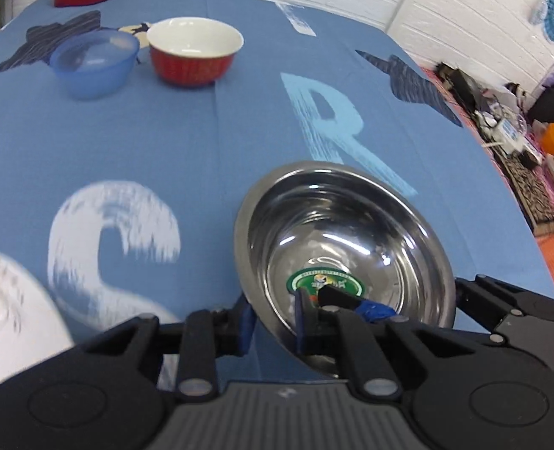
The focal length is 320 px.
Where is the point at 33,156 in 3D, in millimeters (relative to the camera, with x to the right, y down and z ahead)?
(-219, -59, 216)

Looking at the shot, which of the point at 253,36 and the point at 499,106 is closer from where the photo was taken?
the point at 253,36

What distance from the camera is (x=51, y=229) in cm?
19.1

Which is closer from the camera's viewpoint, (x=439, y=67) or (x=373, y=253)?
(x=373, y=253)

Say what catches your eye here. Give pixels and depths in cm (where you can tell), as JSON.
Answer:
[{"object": "steel bowl", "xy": [348, 234], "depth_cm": 21.1}, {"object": "red bowl", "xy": [195, 51]}, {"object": "translucent blue bowl", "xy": [94, 64]}]

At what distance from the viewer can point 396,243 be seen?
203mm

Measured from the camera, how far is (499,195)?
389 millimetres

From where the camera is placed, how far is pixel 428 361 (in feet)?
0.215

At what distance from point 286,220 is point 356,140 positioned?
195 mm

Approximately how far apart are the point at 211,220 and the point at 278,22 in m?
0.460

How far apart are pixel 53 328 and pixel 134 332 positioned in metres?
0.090

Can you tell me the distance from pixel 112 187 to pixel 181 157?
0.066 metres

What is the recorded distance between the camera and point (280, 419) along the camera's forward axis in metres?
0.051

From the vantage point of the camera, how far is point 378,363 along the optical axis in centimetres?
6.8

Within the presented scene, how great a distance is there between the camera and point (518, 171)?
66.0 cm

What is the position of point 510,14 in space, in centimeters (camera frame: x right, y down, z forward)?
(74.1, -67.6, 62.7)

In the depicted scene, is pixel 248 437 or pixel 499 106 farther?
pixel 499 106

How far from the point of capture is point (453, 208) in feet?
1.088
